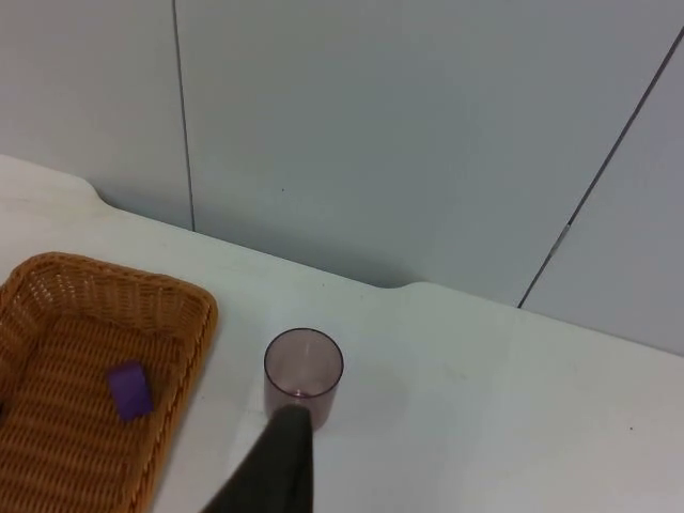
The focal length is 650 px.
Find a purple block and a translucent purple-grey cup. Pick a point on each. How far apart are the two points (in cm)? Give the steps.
Purple block: pixel (126, 379), depth ~ 59.9 cm
Translucent purple-grey cup: pixel (302, 358), depth ~ 61.4 cm
Offset in the image plane ~ 16.1 cm
Depth offset = 61.4 - 59.9 = 1.5 cm
Distance = sqrt(offset in the image plane**2 + depth offset**2) = sqrt(16.1**2 + 1.5**2) = 16.2 cm
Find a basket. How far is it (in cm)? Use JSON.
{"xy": [79, 315], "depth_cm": 67.3}
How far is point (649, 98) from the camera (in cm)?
52.0
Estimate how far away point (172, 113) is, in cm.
67.7
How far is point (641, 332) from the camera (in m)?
0.737
